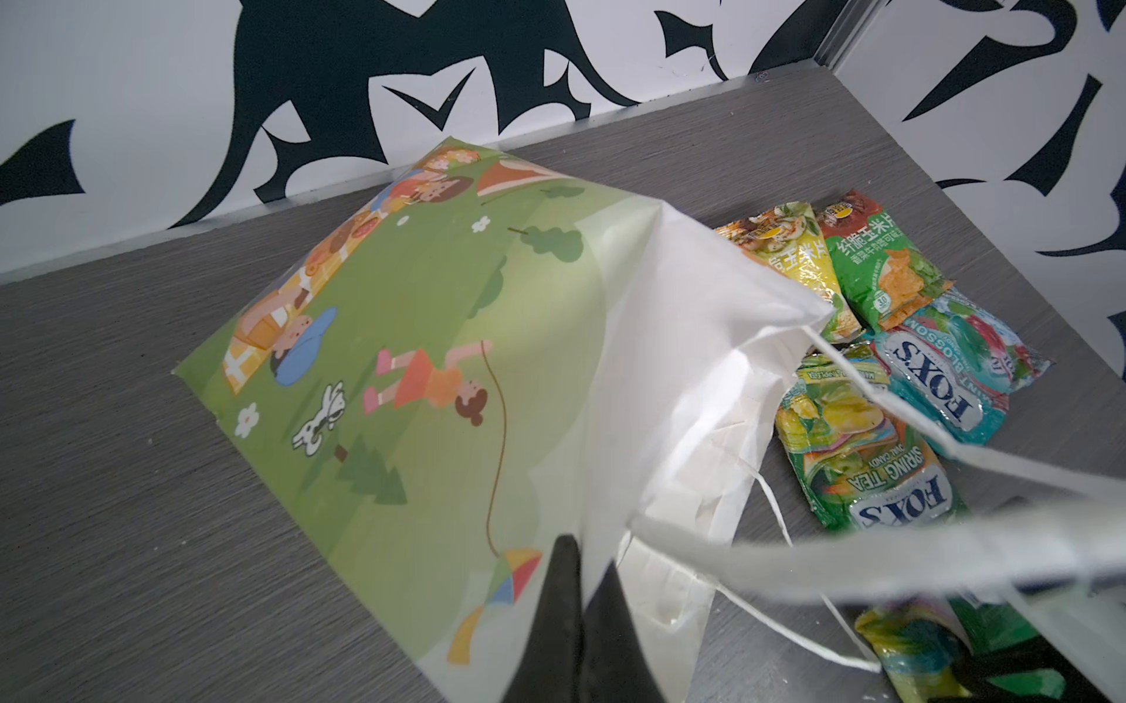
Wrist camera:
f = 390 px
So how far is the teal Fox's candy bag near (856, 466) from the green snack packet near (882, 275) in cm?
18
